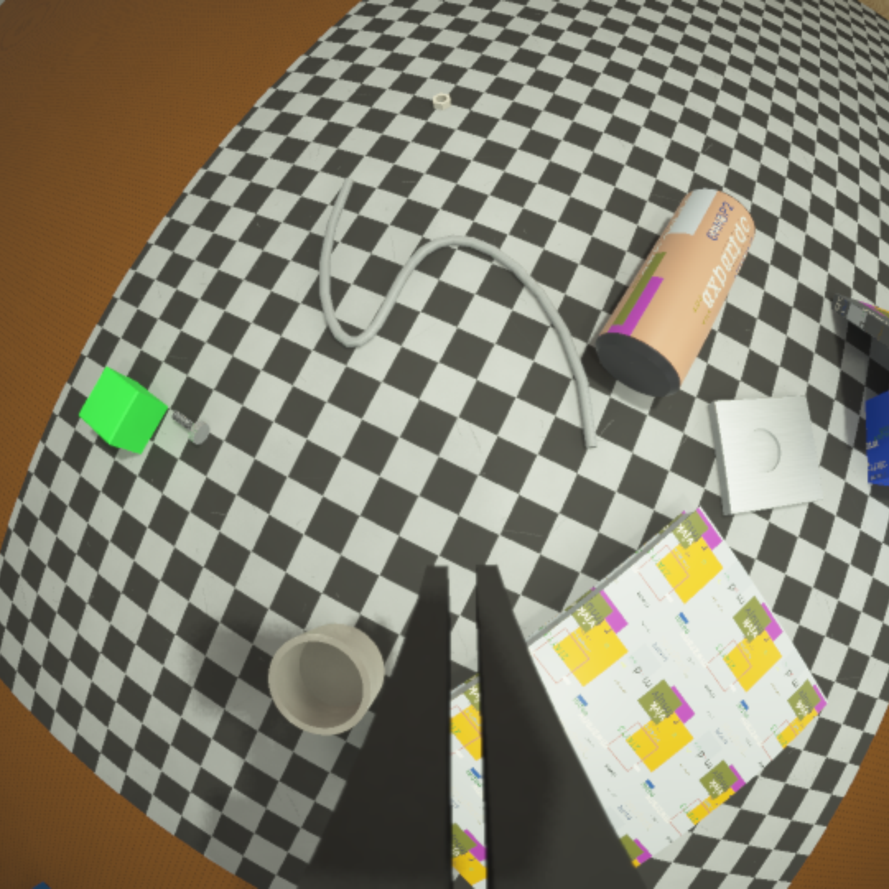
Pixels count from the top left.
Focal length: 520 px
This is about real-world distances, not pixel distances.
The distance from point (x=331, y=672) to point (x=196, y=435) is 6 inches.
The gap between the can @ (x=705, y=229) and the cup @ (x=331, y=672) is 8 inches.
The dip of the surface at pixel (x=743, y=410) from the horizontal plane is 0°.
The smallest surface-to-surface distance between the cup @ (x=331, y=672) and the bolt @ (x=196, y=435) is 5 inches.
